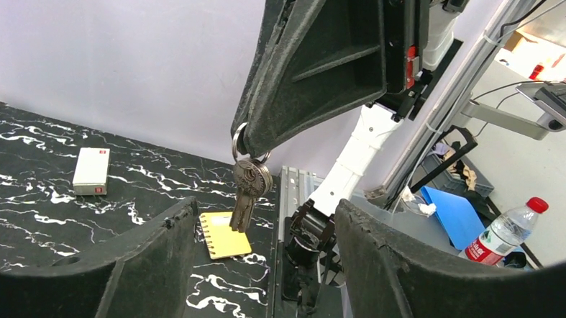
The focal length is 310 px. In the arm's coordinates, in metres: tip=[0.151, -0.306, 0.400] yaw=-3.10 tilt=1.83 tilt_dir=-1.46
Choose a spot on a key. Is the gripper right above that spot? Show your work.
Key: at (244, 207)
Spot straight below the gripper: (266, 204)
Gap right in the image ≈ -0.011 m
Gap up in the image ≈ -0.004 m
Image right, in the arm's axes = (cos(yaw), sin(yaw)) = (cos(-3.10), sin(-3.10)) = (-0.999, -0.042)
Image up, in the arm's axes = (-sin(yaw), cos(yaw)) = (0.042, -0.999)
Move = gap right · image right + gap up · image up = -0.011 · (-0.999, -0.042) + (-0.004) · (0.042, -0.999) = (0.011, 0.004) m
Goal = tip + move = (0.151, -0.306) + (0.011, 0.004) = (0.162, -0.302) m
Distance to move = √(0.011² + 0.004²) = 0.012 m
Lined up (within 0.02 m)? 0.012 < 0.02, so yes
